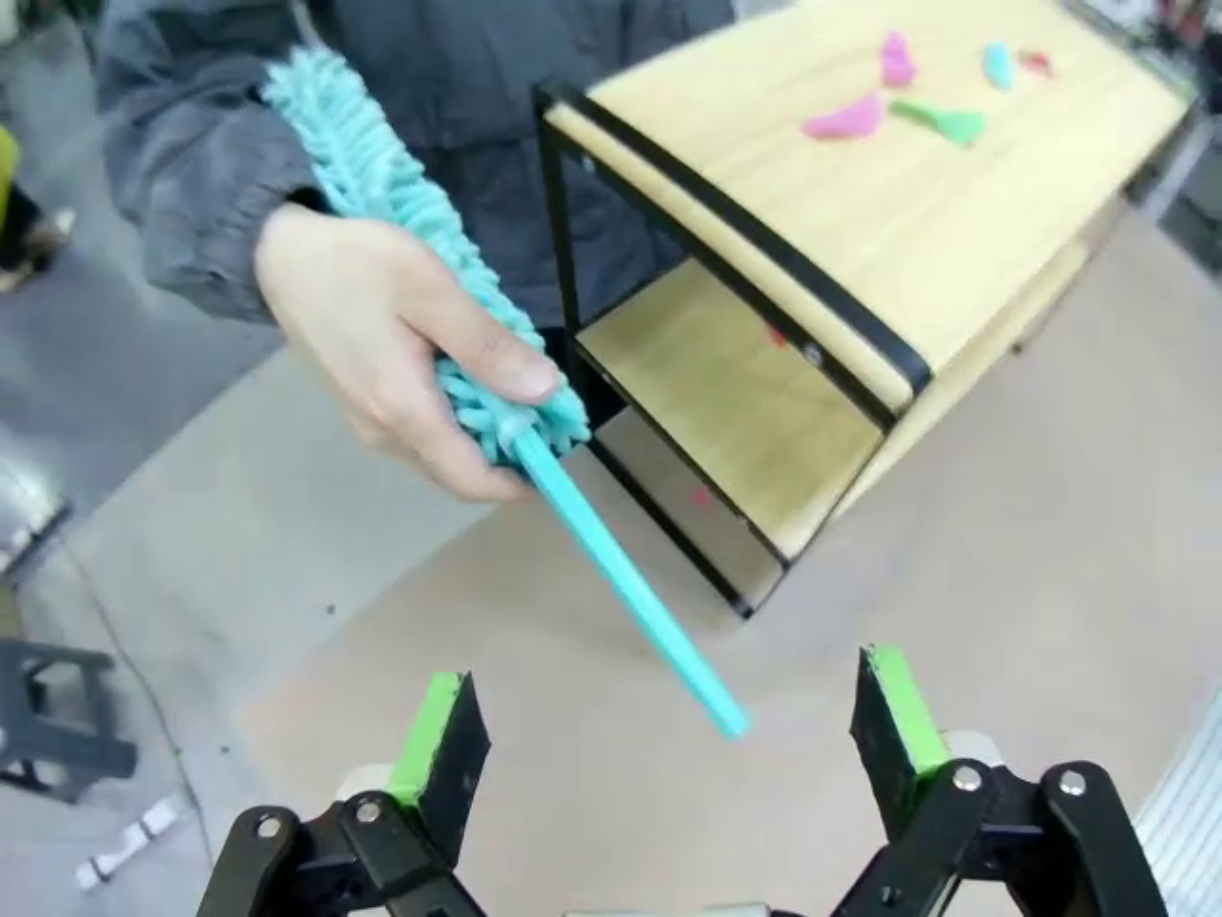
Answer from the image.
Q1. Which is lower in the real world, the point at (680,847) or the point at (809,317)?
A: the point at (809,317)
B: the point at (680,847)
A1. B: the point at (680,847)

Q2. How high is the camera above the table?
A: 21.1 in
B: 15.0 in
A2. A: 21.1 in

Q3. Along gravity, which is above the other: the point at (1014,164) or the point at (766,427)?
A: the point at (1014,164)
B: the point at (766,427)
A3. A: the point at (1014,164)

